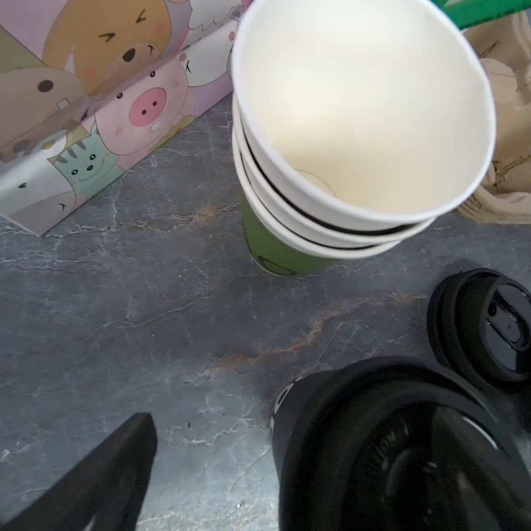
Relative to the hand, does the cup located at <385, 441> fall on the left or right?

right

